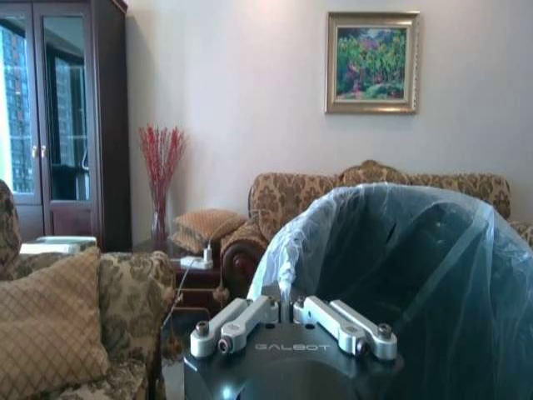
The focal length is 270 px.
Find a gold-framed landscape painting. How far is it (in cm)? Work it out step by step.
Location: (372, 62)
Edges: (327, 61), (418, 63)
Size in pixels = sqrt((418 - 327)**2 + (63 - 61)**2) = 91 px
Physical size ~ 81.1 cm
Depth = focal length * physical size / size in pixels = 270 * 81.1 / 91 = 240.6 cm
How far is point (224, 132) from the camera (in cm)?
249.4
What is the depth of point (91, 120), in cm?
207.6
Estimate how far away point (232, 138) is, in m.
2.494
